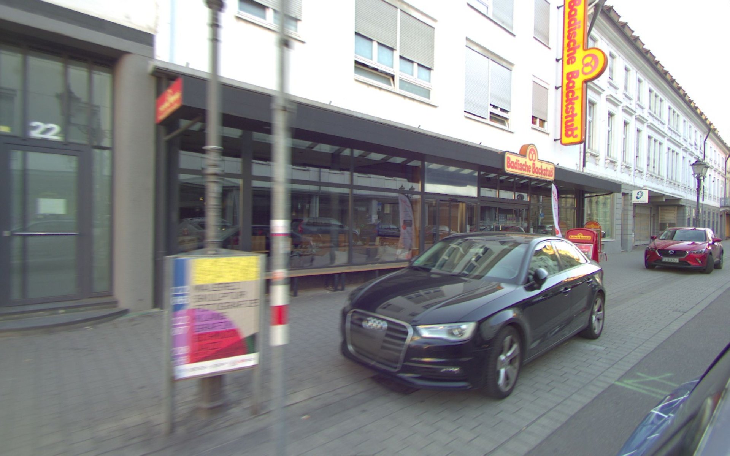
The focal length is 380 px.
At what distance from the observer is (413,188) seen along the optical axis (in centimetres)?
1030

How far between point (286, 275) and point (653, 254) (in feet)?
43.6

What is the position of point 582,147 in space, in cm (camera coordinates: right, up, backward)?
(994, 330, -1690)

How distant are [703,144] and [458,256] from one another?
43005 mm

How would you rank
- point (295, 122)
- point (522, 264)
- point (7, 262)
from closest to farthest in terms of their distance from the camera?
point (295, 122)
point (522, 264)
point (7, 262)

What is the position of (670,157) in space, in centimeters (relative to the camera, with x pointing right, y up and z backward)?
(2256, 464, -2746)

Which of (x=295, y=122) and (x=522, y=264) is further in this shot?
(x=522, y=264)

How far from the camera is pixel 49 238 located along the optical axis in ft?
18.3

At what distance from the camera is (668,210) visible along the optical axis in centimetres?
3331

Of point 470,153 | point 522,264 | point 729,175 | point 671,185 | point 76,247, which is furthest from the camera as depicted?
point 729,175

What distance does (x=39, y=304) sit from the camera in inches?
212

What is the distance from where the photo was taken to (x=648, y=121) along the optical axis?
2369 cm

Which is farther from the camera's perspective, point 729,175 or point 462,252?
point 729,175

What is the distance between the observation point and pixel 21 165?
535cm

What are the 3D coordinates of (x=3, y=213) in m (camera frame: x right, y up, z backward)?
(-4.92, 0.13, -5.21)

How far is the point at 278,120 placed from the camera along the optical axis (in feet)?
6.77

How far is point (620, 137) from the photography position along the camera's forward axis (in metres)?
20.3

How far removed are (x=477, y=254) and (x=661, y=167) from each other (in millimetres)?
29162

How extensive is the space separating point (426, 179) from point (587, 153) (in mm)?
11090

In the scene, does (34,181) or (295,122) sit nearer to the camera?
(295,122)

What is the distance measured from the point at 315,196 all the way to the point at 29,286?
919 centimetres

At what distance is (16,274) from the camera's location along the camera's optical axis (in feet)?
17.5

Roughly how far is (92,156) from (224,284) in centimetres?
285
